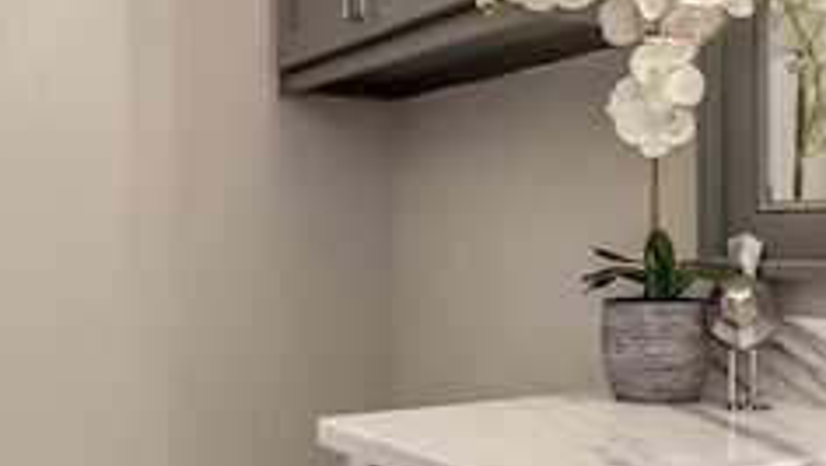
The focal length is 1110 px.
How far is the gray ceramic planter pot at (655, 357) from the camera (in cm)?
138.6
